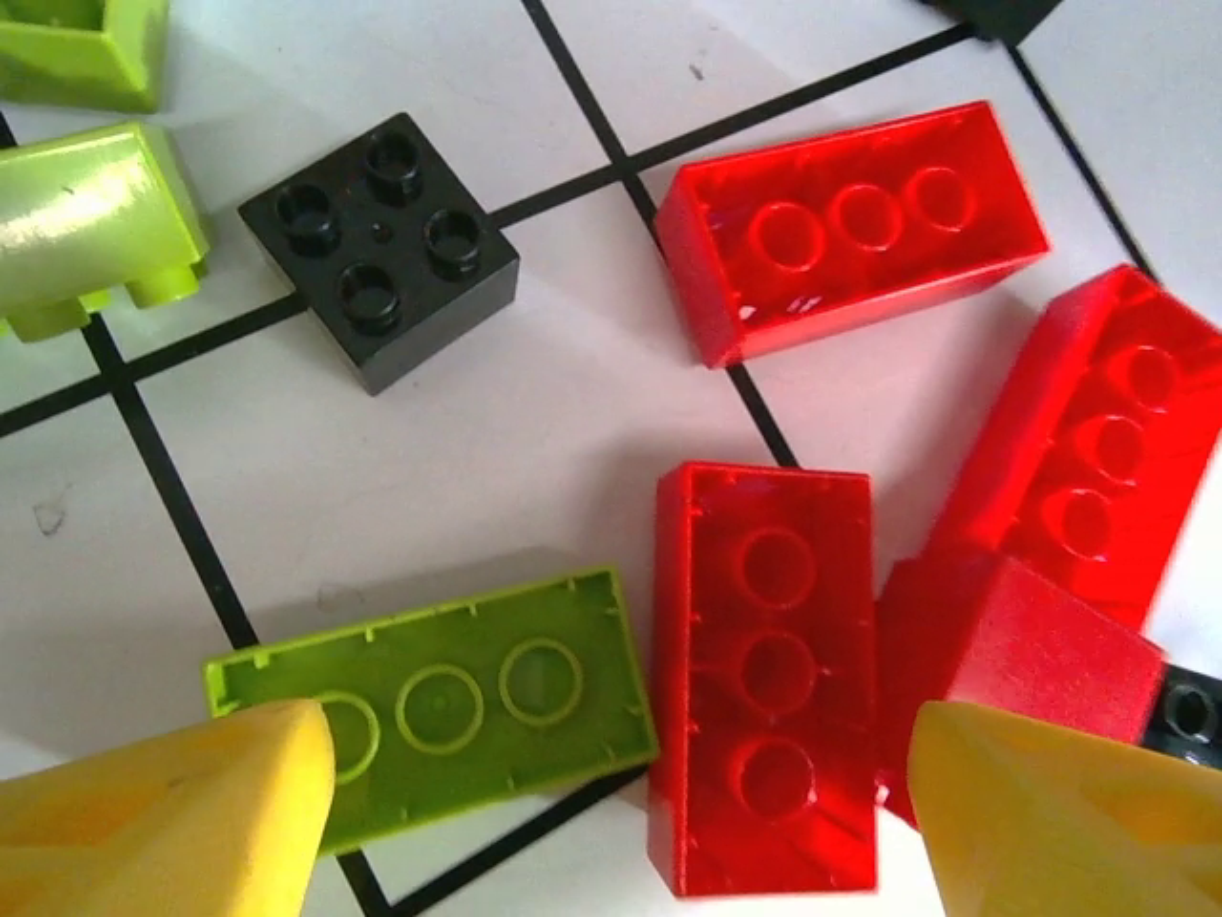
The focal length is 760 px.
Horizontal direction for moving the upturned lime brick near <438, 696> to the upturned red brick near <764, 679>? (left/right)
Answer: Right
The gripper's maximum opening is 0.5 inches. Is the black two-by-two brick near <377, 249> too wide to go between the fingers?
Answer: Yes
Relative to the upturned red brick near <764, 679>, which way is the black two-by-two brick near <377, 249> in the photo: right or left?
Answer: Left
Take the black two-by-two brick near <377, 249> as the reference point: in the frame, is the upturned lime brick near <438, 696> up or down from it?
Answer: Down
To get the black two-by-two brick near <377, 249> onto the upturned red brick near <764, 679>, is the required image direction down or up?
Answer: Down
